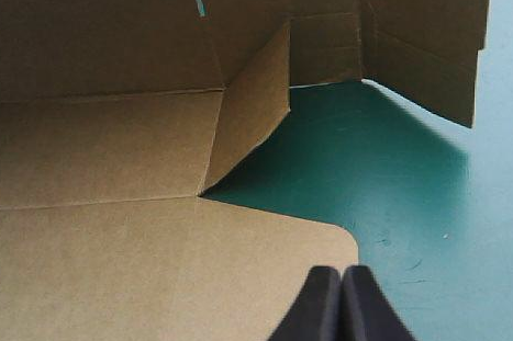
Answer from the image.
approach-axis distance from fingertips to the lid at (x=116, y=298): 13.6 centimetres
the lid at (x=116, y=298) left-right relation to gripper: Left
